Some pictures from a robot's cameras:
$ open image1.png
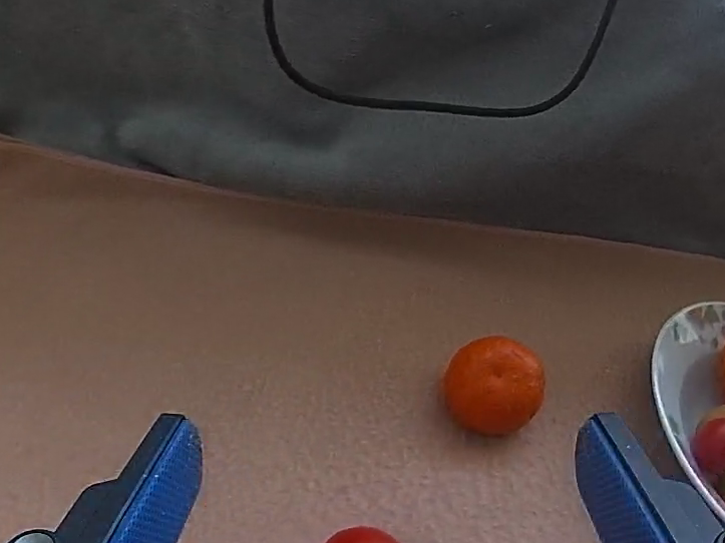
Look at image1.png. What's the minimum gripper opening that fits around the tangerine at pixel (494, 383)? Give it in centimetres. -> approximately 4.2cm
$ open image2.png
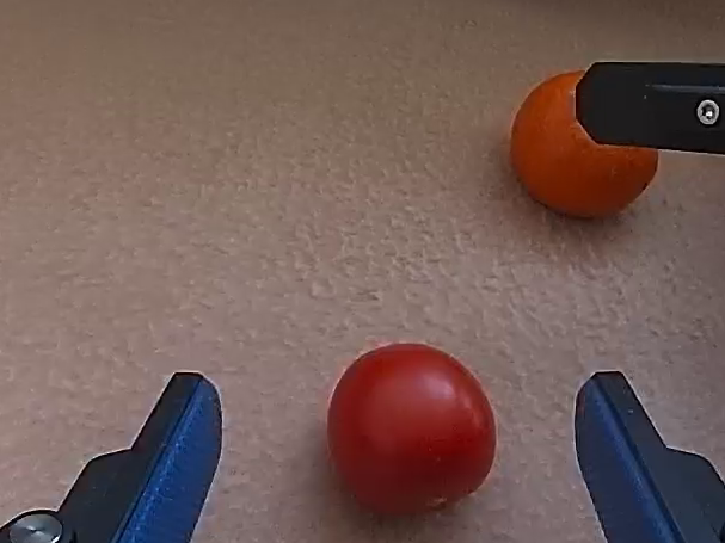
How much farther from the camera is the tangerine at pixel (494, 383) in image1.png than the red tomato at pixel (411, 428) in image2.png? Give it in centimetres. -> 11.2cm
